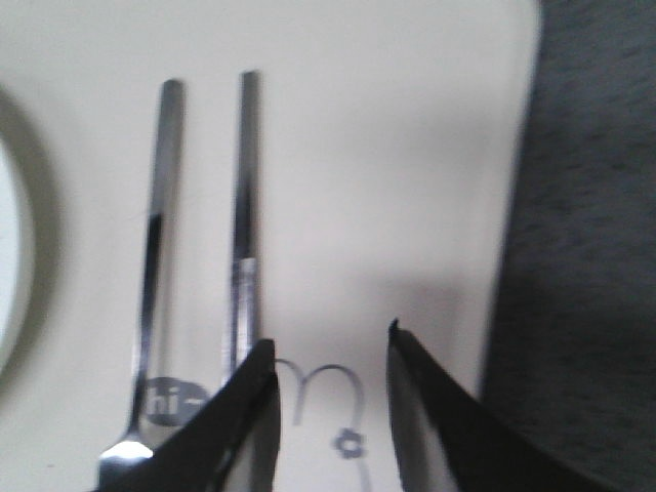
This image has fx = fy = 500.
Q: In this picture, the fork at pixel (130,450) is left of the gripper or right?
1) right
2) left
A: 2
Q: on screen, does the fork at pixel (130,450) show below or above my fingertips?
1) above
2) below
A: 2
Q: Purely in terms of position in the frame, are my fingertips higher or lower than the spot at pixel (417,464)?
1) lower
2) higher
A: 2
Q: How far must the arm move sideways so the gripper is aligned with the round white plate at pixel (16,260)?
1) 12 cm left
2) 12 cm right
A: 1
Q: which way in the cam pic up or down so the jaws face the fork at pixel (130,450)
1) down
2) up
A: 1
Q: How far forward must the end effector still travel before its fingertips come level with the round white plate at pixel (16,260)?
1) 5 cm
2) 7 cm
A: 2
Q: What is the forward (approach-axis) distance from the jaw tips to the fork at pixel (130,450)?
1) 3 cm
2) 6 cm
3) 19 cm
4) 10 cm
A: 2
